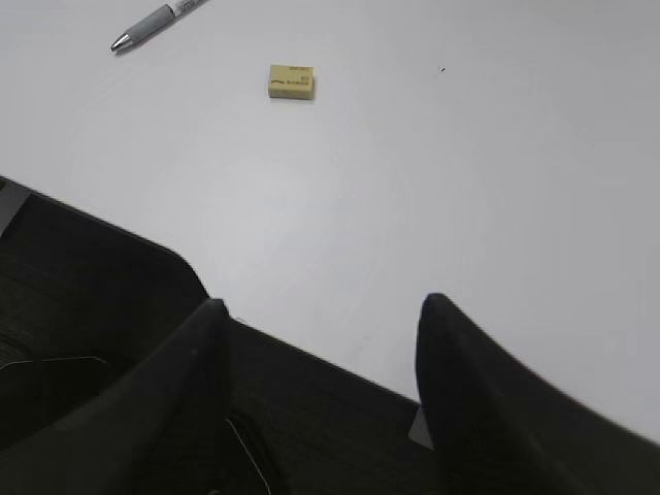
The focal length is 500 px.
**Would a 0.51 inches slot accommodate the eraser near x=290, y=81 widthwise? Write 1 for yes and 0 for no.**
0

